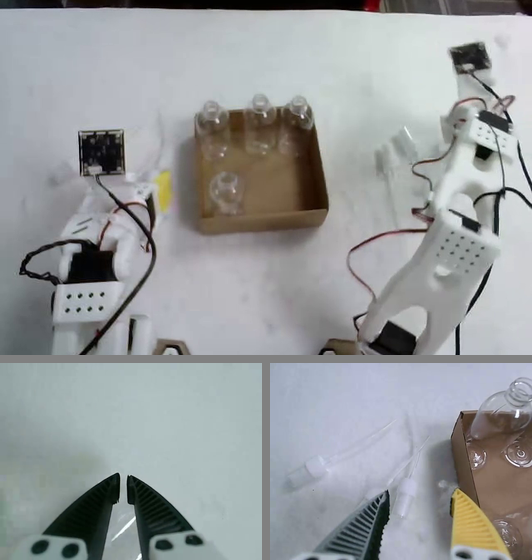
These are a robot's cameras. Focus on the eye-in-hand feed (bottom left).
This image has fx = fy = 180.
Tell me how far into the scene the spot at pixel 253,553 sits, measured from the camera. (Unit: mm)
230 millimeters
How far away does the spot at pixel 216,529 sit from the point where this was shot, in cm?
21.3 centimeters
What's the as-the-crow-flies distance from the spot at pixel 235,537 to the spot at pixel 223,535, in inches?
0.8 inches
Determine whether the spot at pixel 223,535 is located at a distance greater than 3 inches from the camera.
yes
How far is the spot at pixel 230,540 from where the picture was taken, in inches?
8.7 inches
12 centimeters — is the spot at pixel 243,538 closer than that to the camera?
no
